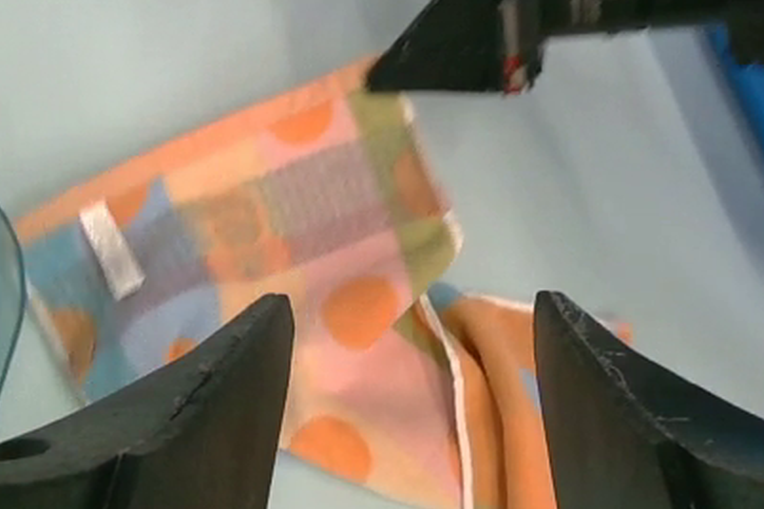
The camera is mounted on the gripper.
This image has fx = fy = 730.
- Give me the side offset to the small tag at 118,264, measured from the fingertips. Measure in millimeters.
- 151 millimeters to the left.
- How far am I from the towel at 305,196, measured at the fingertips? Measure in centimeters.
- 28.6 centimeters.
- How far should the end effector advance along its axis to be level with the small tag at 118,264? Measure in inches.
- 5.9 inches.
